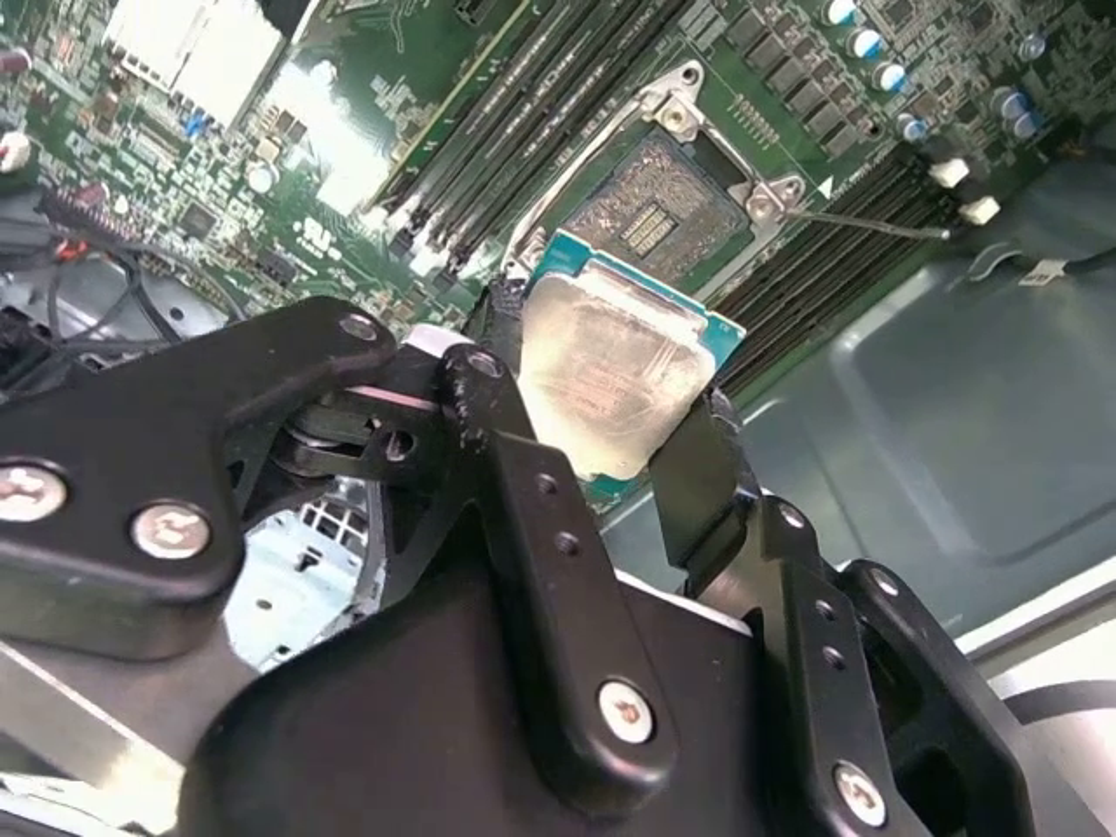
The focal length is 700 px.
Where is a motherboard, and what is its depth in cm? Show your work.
Position in the image: (386, 156)
Endpoints: (81, 194), (1010, 194)
Apparent span = 1010 - 81 = 929 px
True span ≈ 34.8 cm
Distance from the camera = focal length * true span / apparent span = 700 * 34.8 / 929 = 26.2 cm
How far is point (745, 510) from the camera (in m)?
0.124
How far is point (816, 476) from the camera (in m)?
0.253
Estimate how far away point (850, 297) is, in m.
0.277
